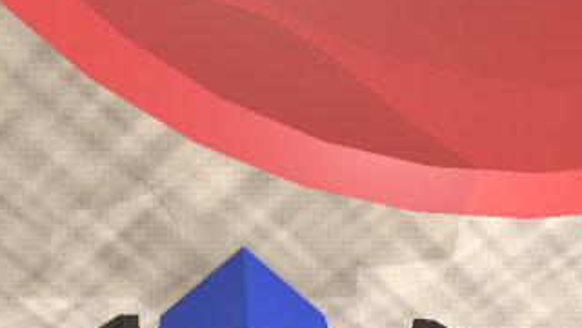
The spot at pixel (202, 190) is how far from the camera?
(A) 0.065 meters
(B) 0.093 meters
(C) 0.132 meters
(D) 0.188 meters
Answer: (C) 0.132 meters
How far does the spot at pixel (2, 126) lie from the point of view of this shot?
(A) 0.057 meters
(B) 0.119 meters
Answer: (B) 0.119 meters
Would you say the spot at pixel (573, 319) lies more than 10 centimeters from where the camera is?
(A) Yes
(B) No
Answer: (A) Yes
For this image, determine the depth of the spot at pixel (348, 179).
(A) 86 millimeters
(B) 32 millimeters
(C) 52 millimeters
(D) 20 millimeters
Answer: (B) 32 millimeters
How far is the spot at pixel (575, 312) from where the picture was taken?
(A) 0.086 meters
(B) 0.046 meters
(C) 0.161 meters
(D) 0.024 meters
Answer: (C) 0.161 meters
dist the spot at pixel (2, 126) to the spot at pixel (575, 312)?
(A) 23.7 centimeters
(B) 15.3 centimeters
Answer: (B) 15.3 centimeters
